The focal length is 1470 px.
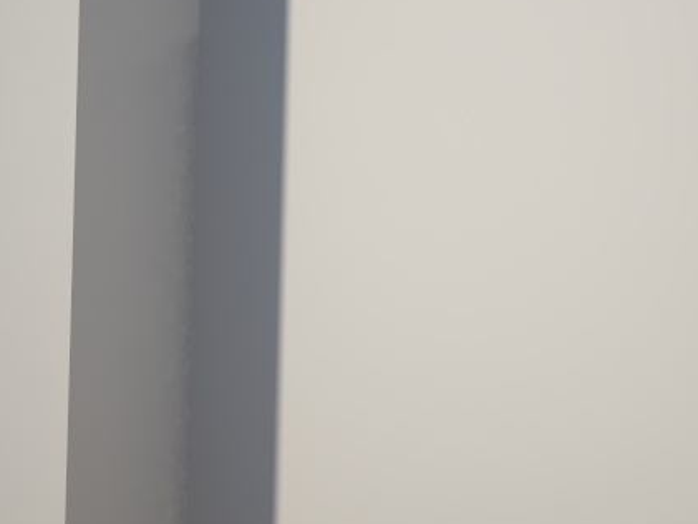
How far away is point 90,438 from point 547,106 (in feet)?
2.09

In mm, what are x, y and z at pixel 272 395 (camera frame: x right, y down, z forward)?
(-90, 159, 1765)

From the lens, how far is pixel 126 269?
173 centimetres

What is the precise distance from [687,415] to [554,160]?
1.00ft

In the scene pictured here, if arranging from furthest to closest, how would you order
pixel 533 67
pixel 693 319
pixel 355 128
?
1. pixel 355 128
2. pixel 533 67
3. pixel 693 319

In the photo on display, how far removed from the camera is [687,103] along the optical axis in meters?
1.48

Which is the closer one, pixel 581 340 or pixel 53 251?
pixel 581 340

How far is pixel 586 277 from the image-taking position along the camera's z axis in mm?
1542

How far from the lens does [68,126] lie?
166 cm

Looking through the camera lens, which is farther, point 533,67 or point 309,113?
point 309,113

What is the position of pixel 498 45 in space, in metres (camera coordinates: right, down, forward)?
(0.16, -0.24, 1.60)

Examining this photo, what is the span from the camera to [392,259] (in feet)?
5.49

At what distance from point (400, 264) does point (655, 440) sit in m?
0.36

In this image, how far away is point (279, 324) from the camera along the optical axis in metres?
1.76

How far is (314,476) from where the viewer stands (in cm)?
173

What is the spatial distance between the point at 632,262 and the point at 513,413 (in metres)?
0.21

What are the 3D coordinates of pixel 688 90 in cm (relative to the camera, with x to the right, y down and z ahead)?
(35, -18, 148)

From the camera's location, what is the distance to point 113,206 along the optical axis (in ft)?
5.62

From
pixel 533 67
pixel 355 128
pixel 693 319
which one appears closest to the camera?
pixel 693 319

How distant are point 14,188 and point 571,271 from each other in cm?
64

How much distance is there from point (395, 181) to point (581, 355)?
0.30m

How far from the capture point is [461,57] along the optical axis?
64.0 inches

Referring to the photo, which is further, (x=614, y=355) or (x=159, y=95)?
(x=159, y=95)
